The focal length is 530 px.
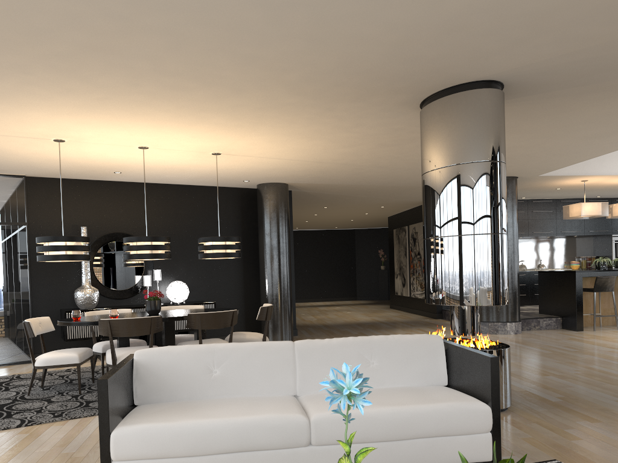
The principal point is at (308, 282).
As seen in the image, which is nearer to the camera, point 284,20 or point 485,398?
point 485,398

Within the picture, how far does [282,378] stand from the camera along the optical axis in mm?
3221

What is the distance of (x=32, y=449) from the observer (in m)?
3.86

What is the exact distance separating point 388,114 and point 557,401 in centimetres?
310

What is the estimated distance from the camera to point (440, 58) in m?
3.86

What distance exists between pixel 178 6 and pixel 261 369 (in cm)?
213

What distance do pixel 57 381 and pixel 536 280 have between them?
34.5 ft

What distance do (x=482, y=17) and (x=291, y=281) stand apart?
6.42 metres

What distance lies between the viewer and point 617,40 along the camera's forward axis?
364 centimetres

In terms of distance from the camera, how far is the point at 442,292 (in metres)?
4.63

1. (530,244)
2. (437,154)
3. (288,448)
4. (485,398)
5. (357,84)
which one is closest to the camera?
(288,448)

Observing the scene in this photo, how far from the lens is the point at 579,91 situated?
471 centimetres

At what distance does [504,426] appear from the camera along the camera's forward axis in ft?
13.3

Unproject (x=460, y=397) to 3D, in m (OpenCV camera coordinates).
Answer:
(0.83, 0.63, 2.91)

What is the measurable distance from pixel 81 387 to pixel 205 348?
11.1 ft

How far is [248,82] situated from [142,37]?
3.41 ft

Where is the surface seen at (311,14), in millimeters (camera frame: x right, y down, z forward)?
(16, -1574, 3128)

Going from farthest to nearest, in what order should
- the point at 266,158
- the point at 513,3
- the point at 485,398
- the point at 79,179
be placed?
the point at 79,179
the point at 266,158
the point at 513,3
the point at 485,398

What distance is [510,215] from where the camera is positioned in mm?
9215

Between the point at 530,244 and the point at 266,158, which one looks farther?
the point at 530,244

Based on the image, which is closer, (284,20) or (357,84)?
(284,20)

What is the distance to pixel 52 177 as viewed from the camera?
7.95 meters

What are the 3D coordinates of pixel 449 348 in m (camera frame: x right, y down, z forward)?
(0.88, 0.42, 3.34)
